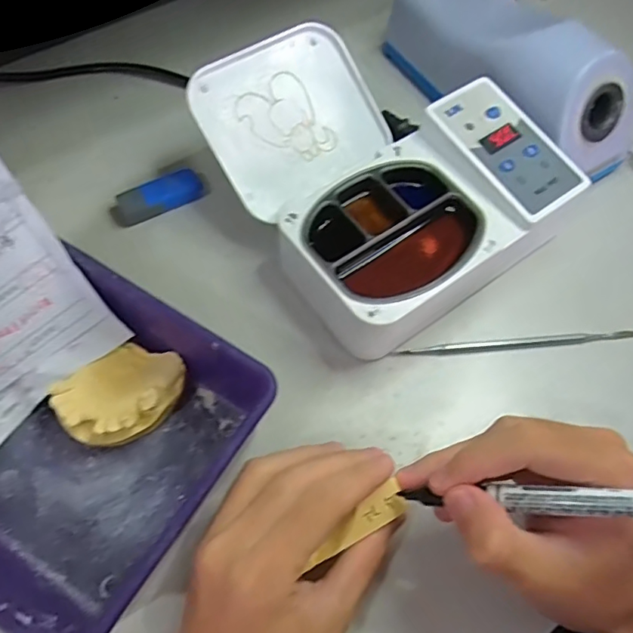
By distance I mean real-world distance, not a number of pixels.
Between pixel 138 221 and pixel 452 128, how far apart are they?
0.230 meters

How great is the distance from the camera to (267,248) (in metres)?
0.391

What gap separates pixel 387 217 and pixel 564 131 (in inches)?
5.51

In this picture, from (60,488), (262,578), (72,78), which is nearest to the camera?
(262,578)

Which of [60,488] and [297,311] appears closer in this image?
[60,488]

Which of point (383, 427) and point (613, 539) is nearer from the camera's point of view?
point (613, 539)

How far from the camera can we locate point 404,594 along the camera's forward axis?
29.5cm

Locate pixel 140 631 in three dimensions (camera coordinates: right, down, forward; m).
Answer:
(-0.091, 0.163, 0.282)

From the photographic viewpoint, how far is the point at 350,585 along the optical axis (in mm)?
255

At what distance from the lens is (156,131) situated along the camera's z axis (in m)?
0.445

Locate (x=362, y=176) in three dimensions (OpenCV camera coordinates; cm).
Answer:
(3.1, -9.3, 36.1)

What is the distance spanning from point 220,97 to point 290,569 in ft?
0.972

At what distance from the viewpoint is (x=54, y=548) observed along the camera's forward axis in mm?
296

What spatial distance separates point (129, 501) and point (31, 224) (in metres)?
0.166

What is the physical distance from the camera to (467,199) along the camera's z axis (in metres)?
0.356

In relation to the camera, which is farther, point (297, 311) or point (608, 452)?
point (297, 311)

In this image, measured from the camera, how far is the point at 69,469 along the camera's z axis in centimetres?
31.6

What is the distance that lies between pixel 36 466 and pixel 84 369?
6.2cm

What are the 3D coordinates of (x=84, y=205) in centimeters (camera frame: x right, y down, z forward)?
(-17.3, -8.3, 40.6)

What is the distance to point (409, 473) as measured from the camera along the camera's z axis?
274 mm

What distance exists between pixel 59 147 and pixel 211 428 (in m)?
0.269

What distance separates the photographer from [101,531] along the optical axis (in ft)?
0.987

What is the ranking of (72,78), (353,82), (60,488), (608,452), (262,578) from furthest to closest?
(72,78), (353,82), (60,488), (608,452), (262,578)
